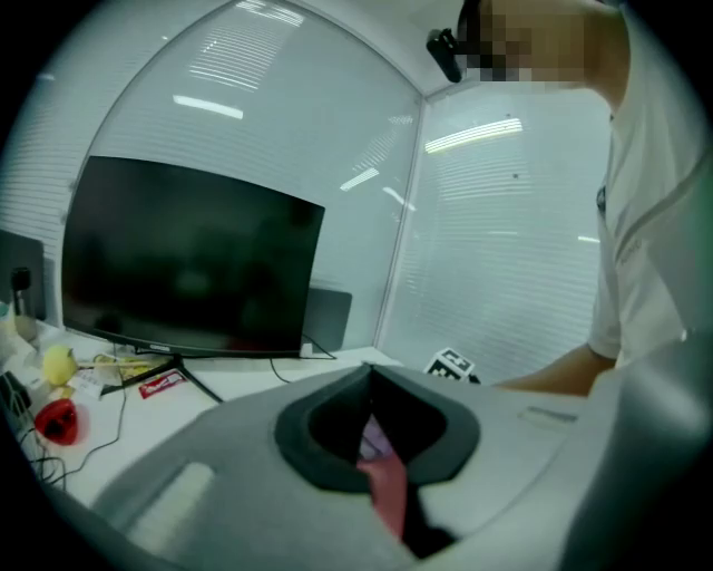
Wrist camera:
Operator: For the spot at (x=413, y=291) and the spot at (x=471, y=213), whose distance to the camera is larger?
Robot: The spot at (x=413, y=291).
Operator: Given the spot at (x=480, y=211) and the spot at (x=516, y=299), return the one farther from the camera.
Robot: The spot at (x=480, y=211).
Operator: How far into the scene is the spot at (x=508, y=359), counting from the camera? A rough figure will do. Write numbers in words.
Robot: Forty-one centimetres.
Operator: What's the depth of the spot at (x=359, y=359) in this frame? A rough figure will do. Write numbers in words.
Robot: Sixty-four centimetres.
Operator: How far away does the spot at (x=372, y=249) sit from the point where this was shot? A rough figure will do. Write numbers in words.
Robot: Seventy-two centimetres.
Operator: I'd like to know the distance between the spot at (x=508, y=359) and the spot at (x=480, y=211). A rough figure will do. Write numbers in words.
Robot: Fifty-three centimetres.
